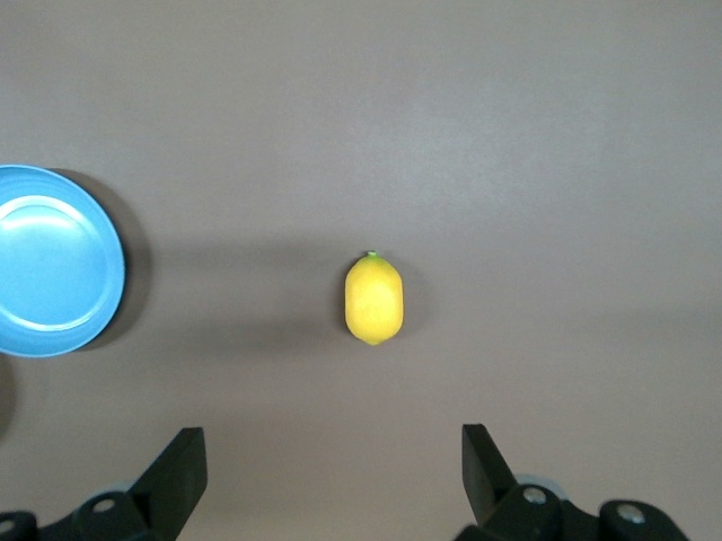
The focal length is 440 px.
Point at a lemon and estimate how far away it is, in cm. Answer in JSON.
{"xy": [373, 298], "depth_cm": 40.5}
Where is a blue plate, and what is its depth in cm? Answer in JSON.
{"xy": [51, 259], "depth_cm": 45.4}
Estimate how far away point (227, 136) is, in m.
0.442
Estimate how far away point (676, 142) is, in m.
0.440
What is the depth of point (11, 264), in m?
0.455
